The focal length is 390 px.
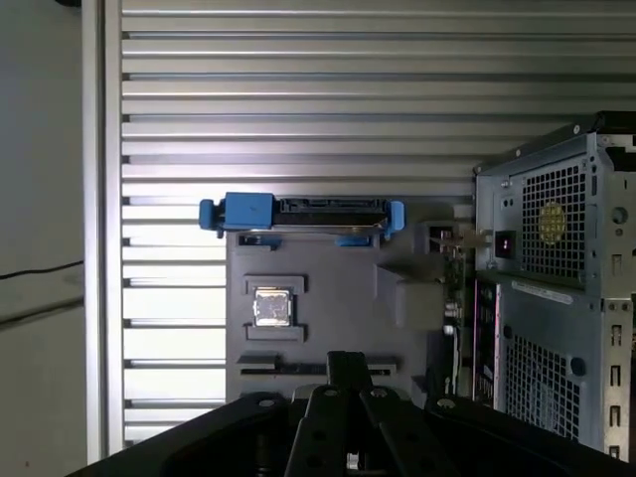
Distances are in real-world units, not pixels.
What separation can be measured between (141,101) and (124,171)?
0.226 feet

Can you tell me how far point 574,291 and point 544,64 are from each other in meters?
0.258

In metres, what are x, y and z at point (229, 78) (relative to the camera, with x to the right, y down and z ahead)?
(-0.086, -0.159, 0.375)

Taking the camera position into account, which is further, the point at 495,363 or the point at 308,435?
the point at 495,363

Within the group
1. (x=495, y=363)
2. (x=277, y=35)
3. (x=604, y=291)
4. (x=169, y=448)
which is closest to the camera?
(x=169, y=448)

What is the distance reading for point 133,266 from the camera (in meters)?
0.376

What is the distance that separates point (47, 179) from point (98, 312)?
3.426 ft

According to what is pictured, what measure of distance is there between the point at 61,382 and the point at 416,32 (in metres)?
1.349

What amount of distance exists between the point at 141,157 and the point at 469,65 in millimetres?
329

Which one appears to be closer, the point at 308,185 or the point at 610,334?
the point at 610,334

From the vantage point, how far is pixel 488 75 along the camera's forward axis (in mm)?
377

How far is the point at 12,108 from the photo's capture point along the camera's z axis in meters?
1.179

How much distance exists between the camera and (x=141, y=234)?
1.233 ft

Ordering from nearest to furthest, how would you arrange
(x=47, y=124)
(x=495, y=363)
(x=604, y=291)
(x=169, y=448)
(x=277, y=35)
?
(x=169, y=448) < (x=604, y=291) < (x=495, y=363) < (x=277, y=35) < (x=47, y=124)

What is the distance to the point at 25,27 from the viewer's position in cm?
118.0

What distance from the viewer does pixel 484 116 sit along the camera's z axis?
1.237 feet

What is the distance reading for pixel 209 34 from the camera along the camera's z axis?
374 millimetres

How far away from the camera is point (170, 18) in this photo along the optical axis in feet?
1.224

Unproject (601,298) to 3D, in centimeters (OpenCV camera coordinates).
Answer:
(15.2, 3.0, 20.9)

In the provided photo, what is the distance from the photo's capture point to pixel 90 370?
375 millimetres

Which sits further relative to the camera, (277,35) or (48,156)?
(48,156)

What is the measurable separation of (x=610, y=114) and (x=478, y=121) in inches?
6.90

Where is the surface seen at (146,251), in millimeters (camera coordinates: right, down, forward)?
(-166, 8, 376)
